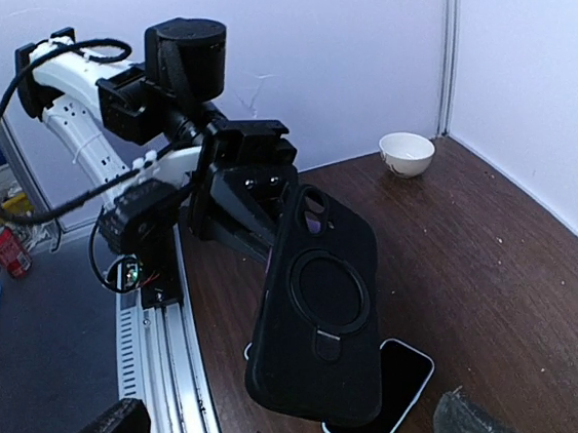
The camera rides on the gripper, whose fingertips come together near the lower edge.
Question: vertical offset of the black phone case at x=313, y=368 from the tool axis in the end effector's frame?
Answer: down by 40 millimetres

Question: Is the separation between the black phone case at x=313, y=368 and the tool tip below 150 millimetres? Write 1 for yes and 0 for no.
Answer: 1

